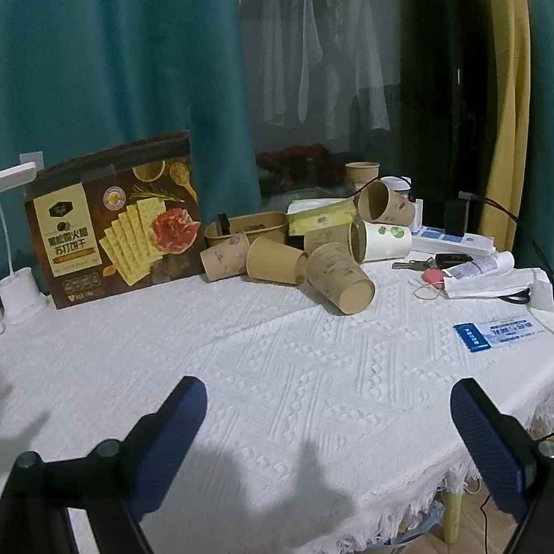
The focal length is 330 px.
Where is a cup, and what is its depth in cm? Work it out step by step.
Location: (335, 273)
Opposite edges: (317, 248), (361, 311)
Span in the image = sqrt((361 - 317)^2 + (311 - 248)^2) = 77 px
Physical span: about 10.2 cm
Depth = focal length * physical span / span in the image = 330 * 10.2 / 77 = 43.7 cm
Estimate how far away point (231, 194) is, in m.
0.636
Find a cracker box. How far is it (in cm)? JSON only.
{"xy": [112, 218], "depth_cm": 46.2}
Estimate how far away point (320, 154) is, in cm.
118.3
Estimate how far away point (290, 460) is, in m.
0.243
